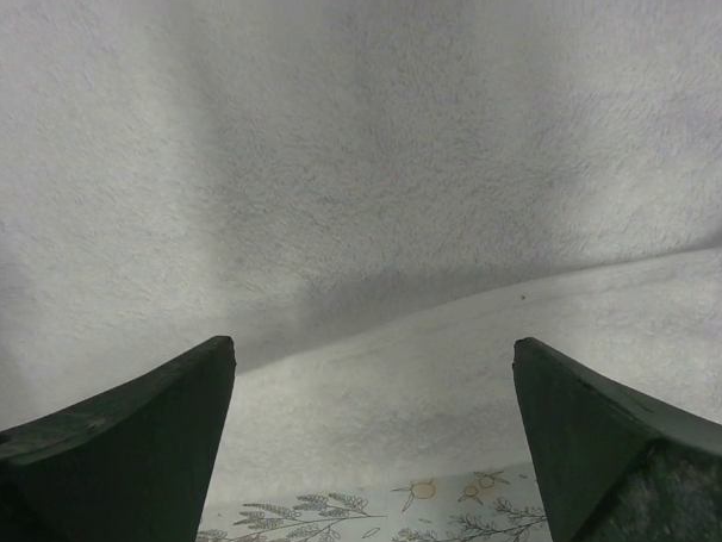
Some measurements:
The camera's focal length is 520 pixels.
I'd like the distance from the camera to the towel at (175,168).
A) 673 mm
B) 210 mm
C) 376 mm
B
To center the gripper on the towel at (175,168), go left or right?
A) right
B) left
B
